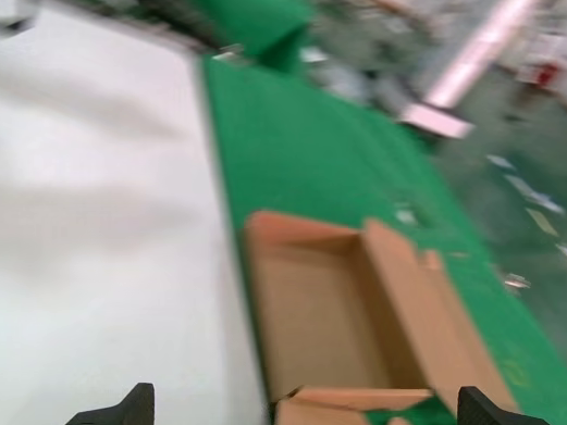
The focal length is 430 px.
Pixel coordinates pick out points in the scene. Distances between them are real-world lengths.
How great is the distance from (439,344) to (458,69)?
297.7 centimetres

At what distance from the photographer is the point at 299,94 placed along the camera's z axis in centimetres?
101.6

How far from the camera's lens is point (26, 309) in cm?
37.5

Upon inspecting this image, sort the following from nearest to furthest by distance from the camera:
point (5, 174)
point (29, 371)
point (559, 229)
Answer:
point (29, 371) → point (5, 174) → point (559, 229)

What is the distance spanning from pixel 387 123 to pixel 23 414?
3.429 ft

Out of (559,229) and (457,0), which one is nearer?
(559,229)

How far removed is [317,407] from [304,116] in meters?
0.66

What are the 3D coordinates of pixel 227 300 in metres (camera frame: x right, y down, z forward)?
(-0.064, 0.102, 0.493)

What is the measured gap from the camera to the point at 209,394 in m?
0.40

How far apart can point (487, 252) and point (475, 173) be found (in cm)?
287.4

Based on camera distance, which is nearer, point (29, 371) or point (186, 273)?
point (29, 371)

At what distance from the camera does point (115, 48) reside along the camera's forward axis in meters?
0.77

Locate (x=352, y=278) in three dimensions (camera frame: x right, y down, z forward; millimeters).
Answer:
(101, 98, 631)

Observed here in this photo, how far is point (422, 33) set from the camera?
6457mm

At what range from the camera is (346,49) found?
428.4 cm

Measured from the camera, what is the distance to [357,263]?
24.80 inches

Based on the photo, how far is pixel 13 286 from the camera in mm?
383

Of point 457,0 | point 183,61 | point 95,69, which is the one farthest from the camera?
point 457,0

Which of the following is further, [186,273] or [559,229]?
[559,229]

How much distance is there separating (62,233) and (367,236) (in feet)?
1.33

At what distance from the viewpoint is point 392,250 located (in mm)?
668

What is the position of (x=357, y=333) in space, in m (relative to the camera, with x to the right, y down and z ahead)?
(0.097, 0.159, 0.560)

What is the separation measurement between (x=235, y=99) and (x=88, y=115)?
316mm
